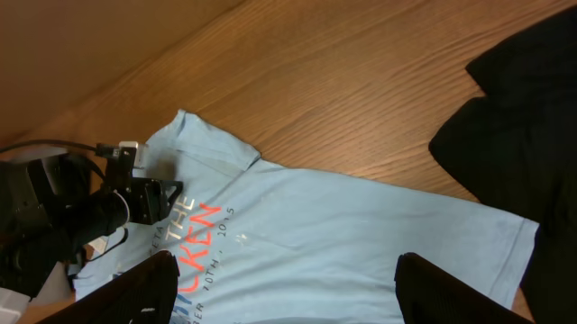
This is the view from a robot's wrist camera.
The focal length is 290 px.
jaw tips to the black garment at pixel (503, 145) forward along the tool axis: 30.0cm
the pale blue fabric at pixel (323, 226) left or right of hand: Right
approach-axis distance from fingertips to the pale blue fabric: 31.1cm
